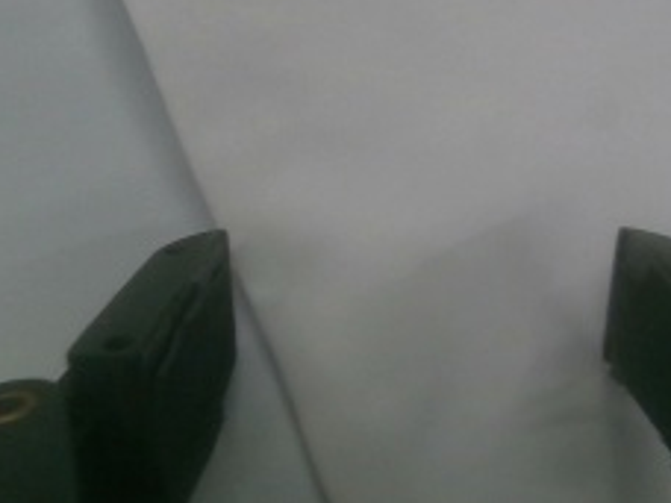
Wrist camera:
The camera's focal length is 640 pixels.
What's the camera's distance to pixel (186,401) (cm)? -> 7.1 centimetres
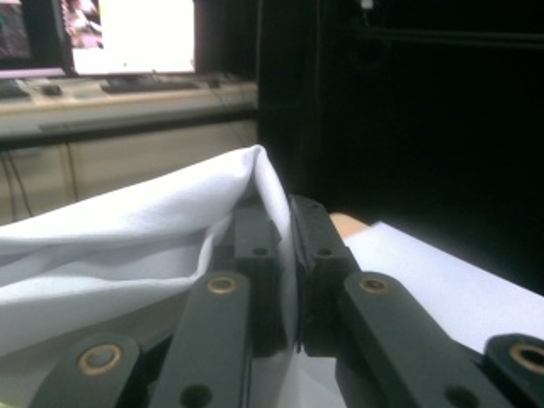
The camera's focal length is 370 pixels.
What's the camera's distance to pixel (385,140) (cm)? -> 142.4 centimetres
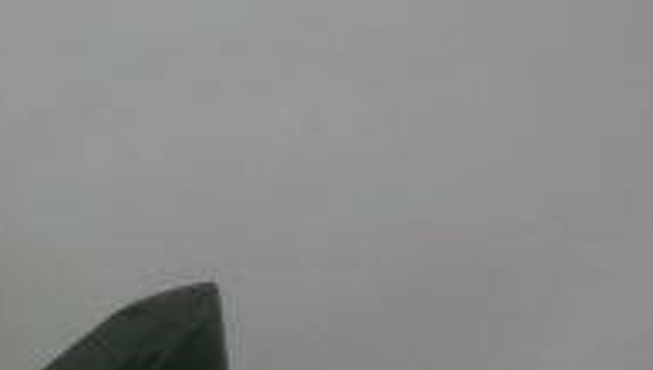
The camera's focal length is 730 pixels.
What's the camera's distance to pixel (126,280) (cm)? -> 19.5 centimetres
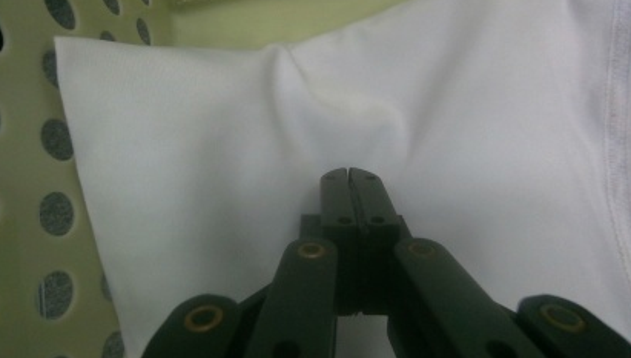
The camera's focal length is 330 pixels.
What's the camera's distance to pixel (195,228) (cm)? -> 9.8 centimetres
